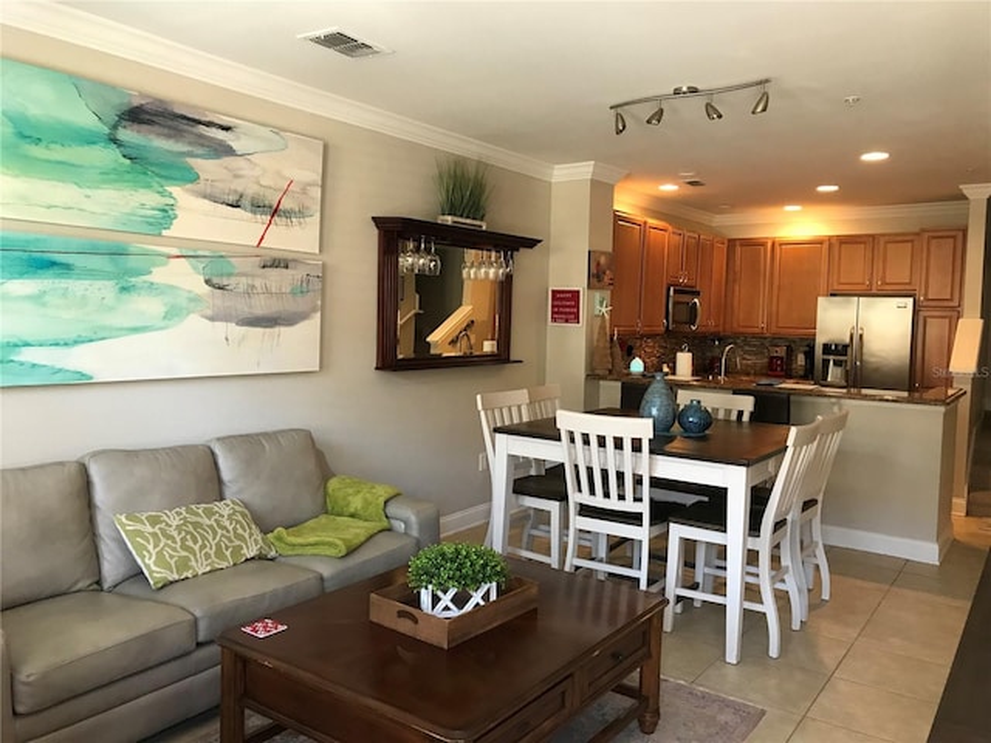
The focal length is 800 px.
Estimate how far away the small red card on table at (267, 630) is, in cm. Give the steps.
Opposite edges: (241, 629), (287, 627)
True span ≈ 13.8 cm
Apparent span = √((287 − 241)² + (629 − 627)²) = 46 px
Distance = focal length × true span ÷ apparent span = 800 × 13.8 ÷ 46 = 240.0 cm
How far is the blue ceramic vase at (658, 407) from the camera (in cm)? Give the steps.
Opposite edges: (658, 371), (658, 434)
True span ≈ 31.3 cm
Apparent span = 434 − 371 = 63 px
Distance = focal length × true span ÷ apparent span = 800 × 31.3 ÷ 63 = 397.5 cm
